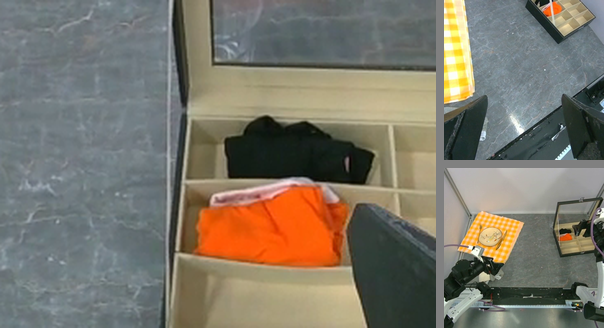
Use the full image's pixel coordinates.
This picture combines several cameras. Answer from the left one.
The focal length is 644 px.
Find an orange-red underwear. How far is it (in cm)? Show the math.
Pixel: (274, 223)
Endpoints: (267, 264), (277, 182)
Span in pixels = √((277 − 267)² + (264 − 182)²) = 83 px
Actual span ≈ 6.3 cm
Distance = focal length × actual span / span in pixels = 644 × 6.3 / 83 = 48.9 cm
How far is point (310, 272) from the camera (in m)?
0.473
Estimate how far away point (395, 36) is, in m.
0.609
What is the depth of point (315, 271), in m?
0.469
